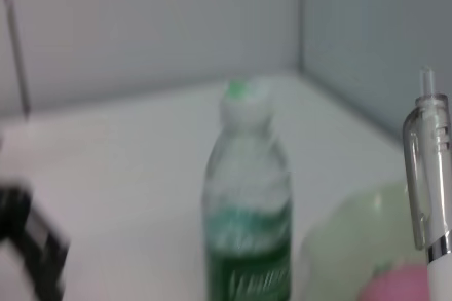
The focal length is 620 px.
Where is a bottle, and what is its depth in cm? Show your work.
Position in the image: (247, 194)
Endpoints: (202, 208), (291, 208)
Span in the image = 291 - 202 = 89 px
Real span ~ 5.6 cm
Distance from the camera = focal length * real span / span in the image = 620 * 5.6 / 89 = 39.0 cm
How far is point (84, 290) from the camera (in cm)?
47.9
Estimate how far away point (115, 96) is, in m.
0.821
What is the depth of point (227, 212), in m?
0.385
